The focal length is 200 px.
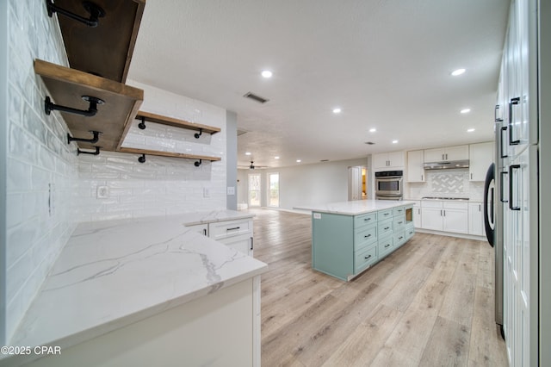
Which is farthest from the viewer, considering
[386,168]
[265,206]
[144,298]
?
[265,206]

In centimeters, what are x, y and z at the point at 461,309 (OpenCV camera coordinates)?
(187, 127, 204)

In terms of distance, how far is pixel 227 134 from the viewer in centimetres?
277

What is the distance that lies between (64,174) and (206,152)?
1487 millimetres

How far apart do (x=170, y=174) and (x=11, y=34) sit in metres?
1.90

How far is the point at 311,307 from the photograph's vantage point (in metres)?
2.04

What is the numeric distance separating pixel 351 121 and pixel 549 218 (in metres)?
2.87

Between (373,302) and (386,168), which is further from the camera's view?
(386,168)

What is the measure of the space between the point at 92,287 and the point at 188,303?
1.01 feet

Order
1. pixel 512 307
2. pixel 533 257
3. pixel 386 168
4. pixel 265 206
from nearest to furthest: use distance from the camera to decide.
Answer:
pixel 533 257 < pixel 512 307 < pixel 386 168 < pixel 265 206

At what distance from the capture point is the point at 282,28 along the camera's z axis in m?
1.36

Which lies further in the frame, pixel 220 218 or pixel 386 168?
pixel 386 168

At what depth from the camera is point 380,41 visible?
1.49 meters

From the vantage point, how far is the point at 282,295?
2256 mm

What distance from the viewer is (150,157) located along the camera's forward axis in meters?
2.13

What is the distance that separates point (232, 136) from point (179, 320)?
2.46 metres

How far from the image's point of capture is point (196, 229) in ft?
5.95

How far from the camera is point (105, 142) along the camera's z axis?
1474mm

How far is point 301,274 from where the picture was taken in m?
2.79

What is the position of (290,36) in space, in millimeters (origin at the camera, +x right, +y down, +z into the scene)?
(106, -1034, 1430)

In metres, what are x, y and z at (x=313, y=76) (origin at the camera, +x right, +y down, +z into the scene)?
(0.37, -1.03, 1.95)

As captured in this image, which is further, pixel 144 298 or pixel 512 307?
pixel 512 307

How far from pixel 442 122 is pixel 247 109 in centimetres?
316
